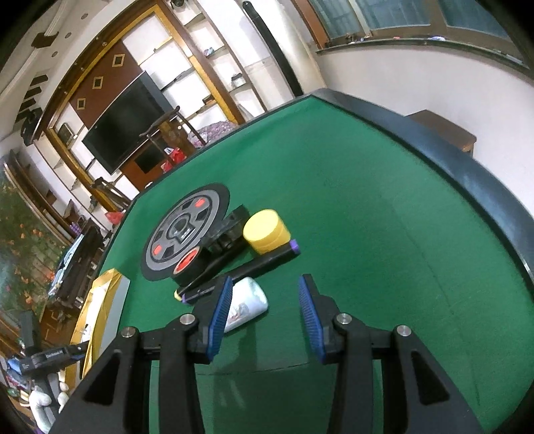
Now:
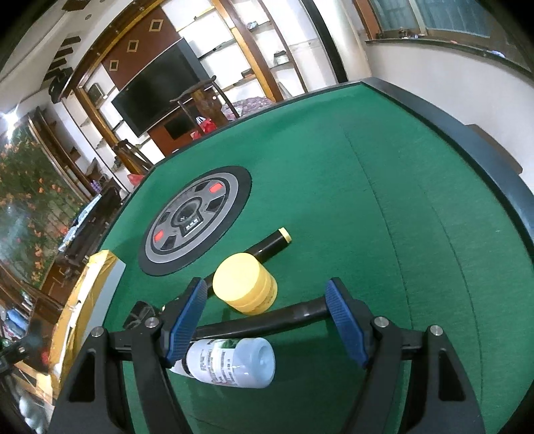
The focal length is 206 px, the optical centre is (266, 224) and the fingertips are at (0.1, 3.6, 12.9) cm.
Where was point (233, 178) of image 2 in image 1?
[213, 193]
